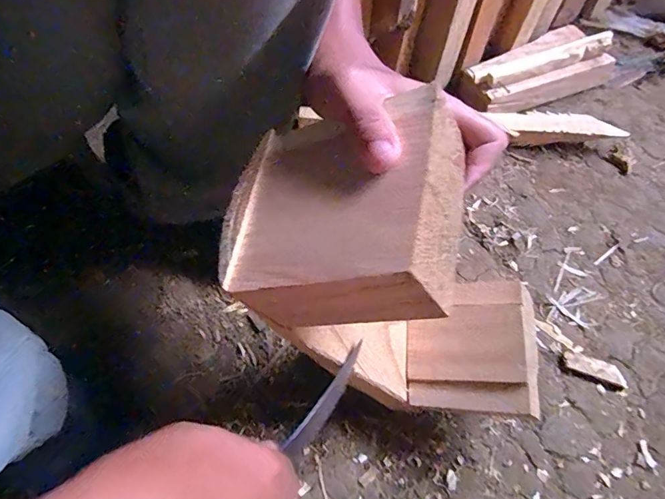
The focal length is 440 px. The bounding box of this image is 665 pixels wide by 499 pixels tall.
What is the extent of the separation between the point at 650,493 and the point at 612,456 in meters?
0.040

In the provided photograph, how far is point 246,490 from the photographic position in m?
0.184

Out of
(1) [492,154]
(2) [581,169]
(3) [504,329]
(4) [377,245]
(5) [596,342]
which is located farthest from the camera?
(2) [581,169]

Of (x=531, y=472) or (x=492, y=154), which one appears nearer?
(x=492, y=154)

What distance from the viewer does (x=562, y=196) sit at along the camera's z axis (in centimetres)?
55.9

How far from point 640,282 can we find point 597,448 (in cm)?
19.6

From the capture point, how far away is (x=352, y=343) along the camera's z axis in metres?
0.329

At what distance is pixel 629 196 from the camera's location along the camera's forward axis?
55.2 cm

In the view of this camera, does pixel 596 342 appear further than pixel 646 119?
No

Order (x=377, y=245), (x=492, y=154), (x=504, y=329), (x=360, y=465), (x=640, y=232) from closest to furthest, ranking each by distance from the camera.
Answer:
(x=377, y=245) → (x=492, y=154) → (x=504, y=329) → (x=360, y=465) → (x=640, y=232)

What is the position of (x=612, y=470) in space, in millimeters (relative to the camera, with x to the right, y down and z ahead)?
(258, 204, 412)

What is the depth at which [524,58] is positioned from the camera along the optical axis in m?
0.616

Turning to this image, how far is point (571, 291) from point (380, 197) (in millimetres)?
375

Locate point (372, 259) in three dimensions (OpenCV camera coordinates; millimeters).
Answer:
(17, 4, 196)

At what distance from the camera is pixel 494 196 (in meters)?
0.555

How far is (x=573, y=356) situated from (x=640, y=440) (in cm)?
9.1

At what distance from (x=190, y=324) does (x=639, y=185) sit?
56.8 centimetres

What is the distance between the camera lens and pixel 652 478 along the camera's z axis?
411 millimetres

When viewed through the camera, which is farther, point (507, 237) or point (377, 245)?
point (507, 237)

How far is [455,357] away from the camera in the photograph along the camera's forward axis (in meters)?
0.390

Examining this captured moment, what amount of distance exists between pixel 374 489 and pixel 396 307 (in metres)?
0.270

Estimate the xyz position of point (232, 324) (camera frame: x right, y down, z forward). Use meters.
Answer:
(-0.109, 0.081, 0.486)

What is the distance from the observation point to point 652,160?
0.576 m
